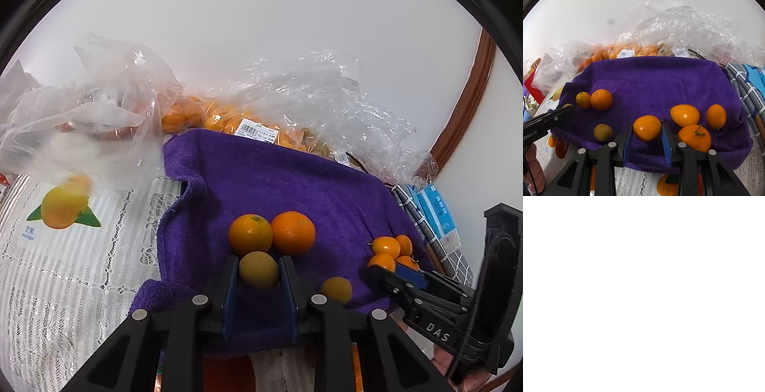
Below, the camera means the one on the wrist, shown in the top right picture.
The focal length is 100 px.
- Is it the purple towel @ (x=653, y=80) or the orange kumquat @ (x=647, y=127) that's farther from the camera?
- the purple towel
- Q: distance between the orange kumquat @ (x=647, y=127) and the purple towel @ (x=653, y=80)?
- about 13.2 centimetres
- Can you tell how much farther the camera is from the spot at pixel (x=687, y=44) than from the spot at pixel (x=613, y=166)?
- about 18.1 centimetres
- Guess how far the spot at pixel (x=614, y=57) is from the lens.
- about 30.4 centimetres
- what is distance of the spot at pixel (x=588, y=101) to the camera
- about 17.0 centimetres
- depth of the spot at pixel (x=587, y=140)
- about 13.7 centimetres
